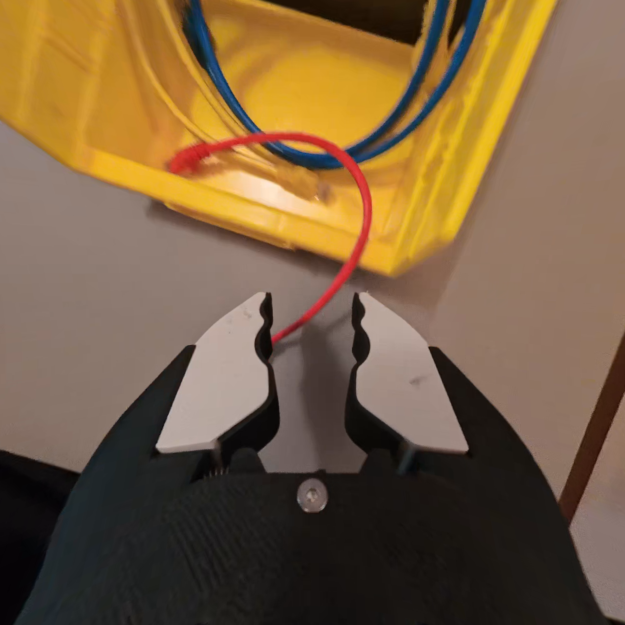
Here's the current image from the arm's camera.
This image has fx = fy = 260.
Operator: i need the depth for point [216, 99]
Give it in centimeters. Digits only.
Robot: 18.8
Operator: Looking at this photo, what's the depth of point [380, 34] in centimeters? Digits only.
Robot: 17.4
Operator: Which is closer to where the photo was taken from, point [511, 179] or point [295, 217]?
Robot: point [295, 217]
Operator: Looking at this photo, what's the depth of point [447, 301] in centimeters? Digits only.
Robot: 19.5
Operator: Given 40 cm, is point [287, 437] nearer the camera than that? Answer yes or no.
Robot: Yes
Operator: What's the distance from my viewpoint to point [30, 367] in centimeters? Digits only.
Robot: 23.2
